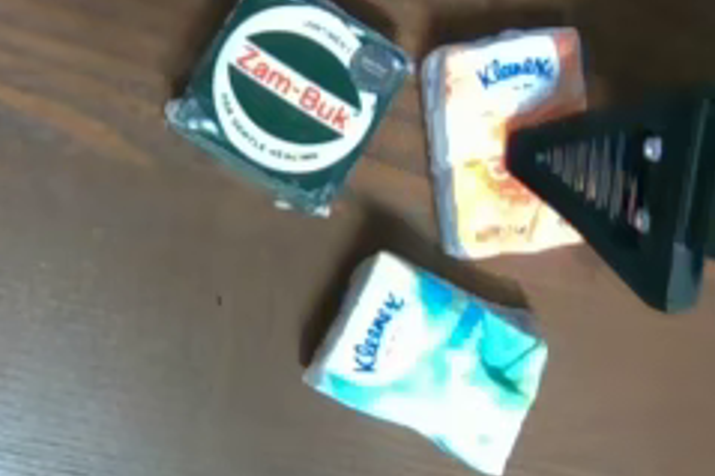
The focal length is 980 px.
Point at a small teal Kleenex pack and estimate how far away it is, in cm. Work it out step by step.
Position in the image: (429, 360)
Opposite edges: (343, 313), (527, 405)
Span in the image = sqrt((527 - 343)^2 + (405 - 313)^2) = 206 px
Real span ≈ 7.2 cm
Depth = focal length * real span / span in the image = 980 * 7.2 / 206 = 34.3 cm
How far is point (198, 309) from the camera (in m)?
0.345
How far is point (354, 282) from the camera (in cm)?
33.1
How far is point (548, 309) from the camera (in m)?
0.363
